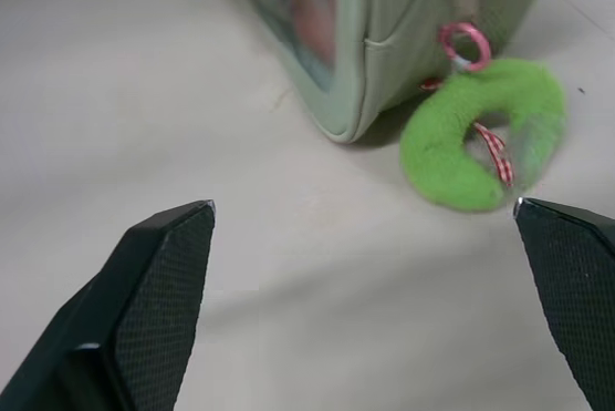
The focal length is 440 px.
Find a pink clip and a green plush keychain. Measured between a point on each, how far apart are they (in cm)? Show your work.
Pink clip: pixel (478, 38), depth ~ 17.2 cm
Green plush keychain: pixel (518, 89), depth ~ 19.4 cm
Difference across the image ~ 3.0 cm
Depth difference = 19.4 - 17.2 = 2.2 cm
Total distance = sqrt(difference across the image**2 + depth difference**2) = sqrt(3.0**2 + 2.2**2) = 3.7 cm
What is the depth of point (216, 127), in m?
0.209
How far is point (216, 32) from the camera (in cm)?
24.0
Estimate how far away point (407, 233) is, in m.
0.175
